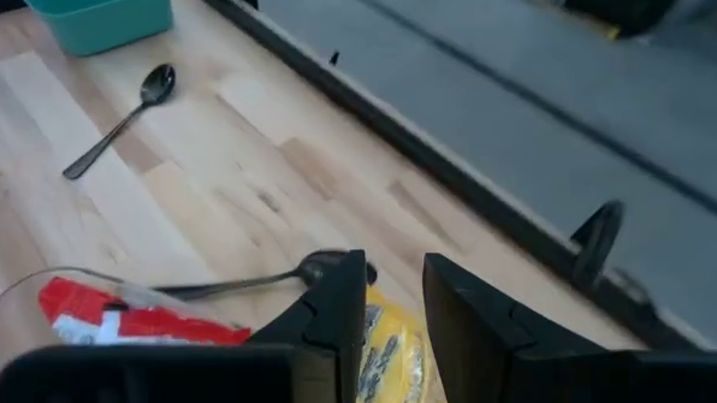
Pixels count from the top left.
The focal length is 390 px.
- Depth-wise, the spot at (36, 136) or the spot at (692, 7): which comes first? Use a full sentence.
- The spot at (36, 136) and the spot at (692, 7) differ in depth, and the closer of them is the spot at (36, 136).
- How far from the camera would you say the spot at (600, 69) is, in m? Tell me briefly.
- The depth of the spot at (600, 69) is 2.1m.
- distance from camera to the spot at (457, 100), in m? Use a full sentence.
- Looking through the camera, the spot at (457, 100) is about 1.8m away.
